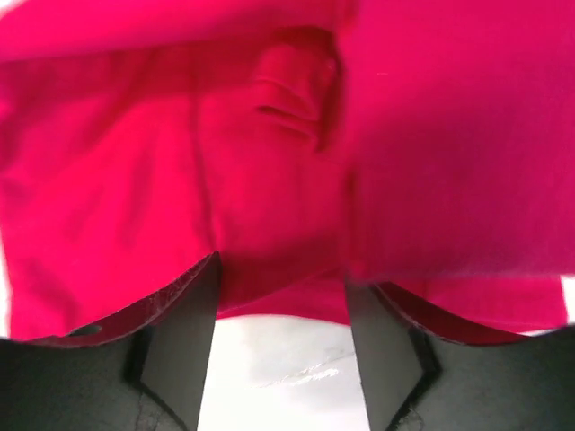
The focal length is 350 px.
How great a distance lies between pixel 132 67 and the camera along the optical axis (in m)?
0.143

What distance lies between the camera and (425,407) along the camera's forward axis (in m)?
0.066

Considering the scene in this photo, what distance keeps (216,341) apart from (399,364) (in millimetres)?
107

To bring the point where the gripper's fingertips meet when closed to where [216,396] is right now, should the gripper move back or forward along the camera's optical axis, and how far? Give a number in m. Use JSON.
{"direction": "forward", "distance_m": 0.021}

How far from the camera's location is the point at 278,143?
149 mm

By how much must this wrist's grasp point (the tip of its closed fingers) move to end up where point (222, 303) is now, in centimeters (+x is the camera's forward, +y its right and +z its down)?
(0.7, -2.6, 1.8)

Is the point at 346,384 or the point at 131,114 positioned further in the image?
the point at 346,384

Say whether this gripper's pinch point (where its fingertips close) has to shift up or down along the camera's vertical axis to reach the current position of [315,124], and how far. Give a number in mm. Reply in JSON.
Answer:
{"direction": "up", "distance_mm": 56}

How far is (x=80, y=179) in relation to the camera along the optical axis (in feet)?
0.496

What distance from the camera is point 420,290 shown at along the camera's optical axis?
154 mm

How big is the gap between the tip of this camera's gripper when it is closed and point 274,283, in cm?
1.2

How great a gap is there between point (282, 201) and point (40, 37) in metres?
0.100

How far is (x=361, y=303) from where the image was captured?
0.117 metres

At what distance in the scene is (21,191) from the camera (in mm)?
150

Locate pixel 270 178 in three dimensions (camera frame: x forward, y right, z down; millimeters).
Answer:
(153, -6, -17)

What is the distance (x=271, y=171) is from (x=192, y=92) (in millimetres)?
46

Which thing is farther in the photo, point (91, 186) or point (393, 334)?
point (91, 186)

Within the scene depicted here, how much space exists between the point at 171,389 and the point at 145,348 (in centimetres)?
2.2

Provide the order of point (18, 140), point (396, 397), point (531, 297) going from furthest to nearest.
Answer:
point (531, 297) > point (18, 140) > point (396, 397)

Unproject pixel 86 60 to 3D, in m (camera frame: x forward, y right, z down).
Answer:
(0.136, -0.078, -0.061)

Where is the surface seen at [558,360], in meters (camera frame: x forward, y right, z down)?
(0.038, 0.029, 0.016)

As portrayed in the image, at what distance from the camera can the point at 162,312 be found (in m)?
0.088

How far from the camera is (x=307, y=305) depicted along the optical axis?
162 mm

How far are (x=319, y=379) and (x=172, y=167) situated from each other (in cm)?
12.1

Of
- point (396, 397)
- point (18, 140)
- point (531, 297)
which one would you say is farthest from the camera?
point (531, 297)

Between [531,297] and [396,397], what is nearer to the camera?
[396,397]

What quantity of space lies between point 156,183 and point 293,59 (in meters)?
0.077
